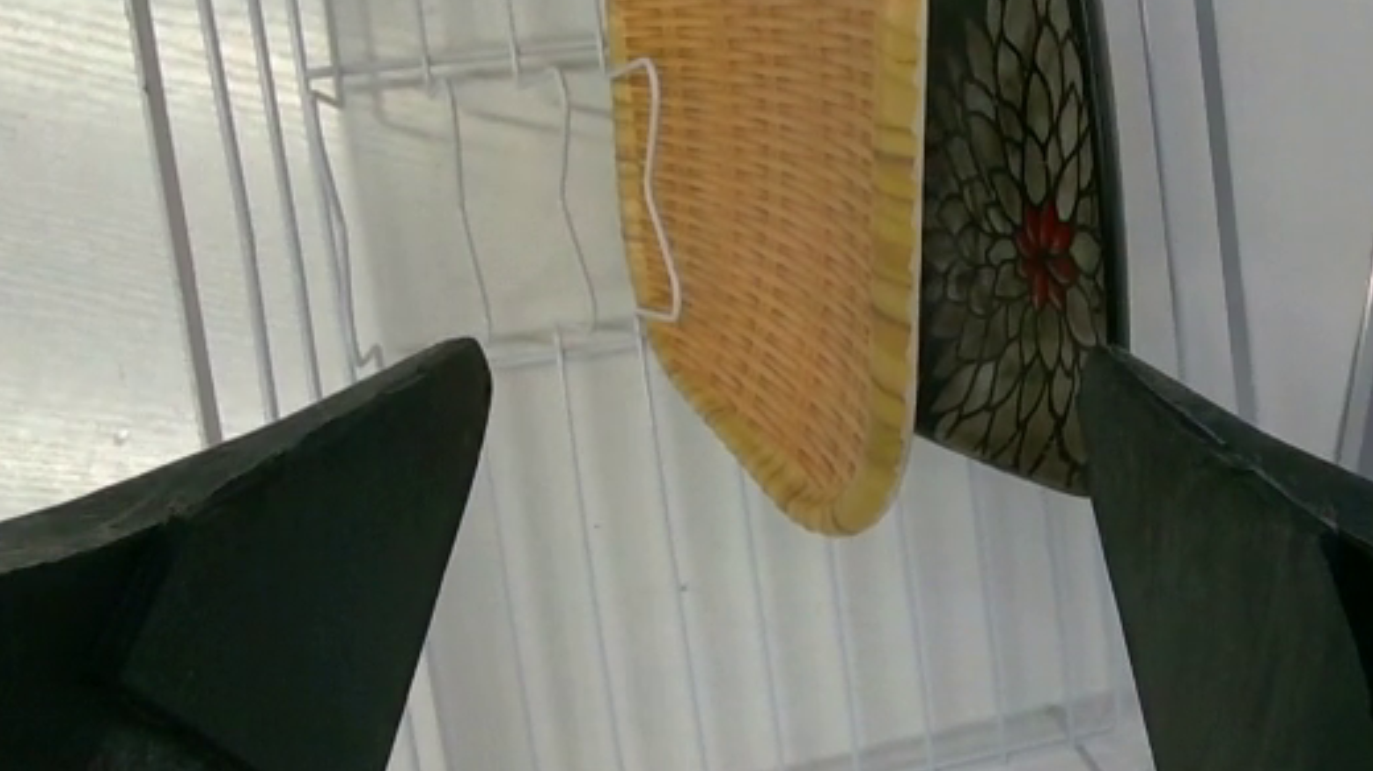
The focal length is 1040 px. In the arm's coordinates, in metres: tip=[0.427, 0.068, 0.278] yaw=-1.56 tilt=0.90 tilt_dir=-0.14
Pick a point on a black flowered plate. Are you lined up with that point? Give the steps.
Black flowered plate: pixel (1007, 138)
Going straight down, the gripper lands at: (702, 303)
Gap right in the picture ≈ 0.077 m
Gap up in the picture ≈ 0.046 m
Picture right, in the arm's axes = (cos(yaw), sin(yaw)) = (cos(-1.56), sin(-1.56)) = (0.011, -1.000)
Picture up, in the arm's axes = (-sin(yaw), cos(yaw)) = (1.000, 0.011)
Move = gap right × picture right + gap up × picture up = 0.077 × (0.011, -1.000) + 0.046 × (1.000, 0.011) = (0.047, -0.076) m
New position = tip + move = (0.427, 0.068) + (0.047, -0.076) = (0.474, -0.008) m
Distance to move = √(0.047² + (-0.076)²) = 0.089 m
Lined up (within 0.02 m)? 0.089 ≥ 0.02, so no
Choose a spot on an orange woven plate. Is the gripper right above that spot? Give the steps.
Orange woven plate: pixel (769, 85)
Going straight down, the gripper lands at: (702, 303)
Gap right in the picture ≈ 0.014 m
Gap up in the picture ≈ 0.058 m
Picture right, in the arm's axes = (cos(yaw), sin(yaw)) = (cos(-1.56), sin(-1.56)) = (0.011, -1.000)
Picture up, in the arm's axes = (-sin(yaw), cos(yaw)) = (1.000, 0.011)
Move = gap right × picture right + gap up × picture up = 0.014 × (0.011, -1.000) + 0.058 × (1.000, 0.011) = (0.058, -0.013) m
New position = tip + move = (0.427, 0.068) + (0.058, -0.013) = (0.485, 0.055) m
Distance to move = √(0.058² + (-0.013)²) = 0.059 m
Lined up (within 0.02 m)? 0.059 ≥ 0.02, so no
